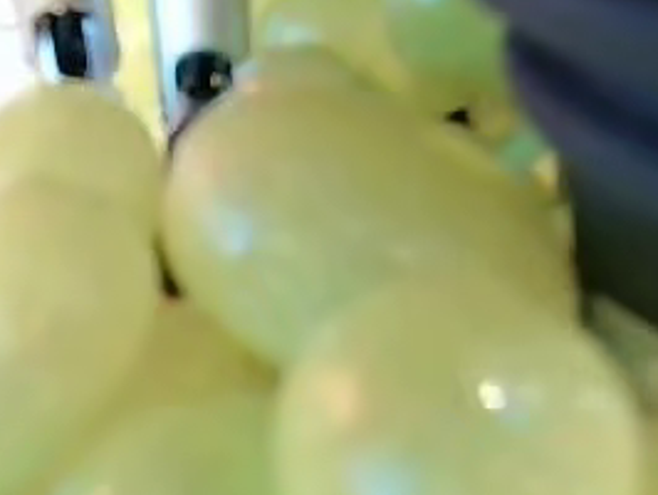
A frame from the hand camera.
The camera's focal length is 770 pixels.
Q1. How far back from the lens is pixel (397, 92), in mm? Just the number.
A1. 92

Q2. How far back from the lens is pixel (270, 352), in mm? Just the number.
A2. 66

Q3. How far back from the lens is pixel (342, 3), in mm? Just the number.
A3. 112

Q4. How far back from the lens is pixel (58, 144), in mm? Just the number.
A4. 70

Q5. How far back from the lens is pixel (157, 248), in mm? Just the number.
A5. 72

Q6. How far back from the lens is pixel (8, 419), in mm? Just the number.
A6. 60

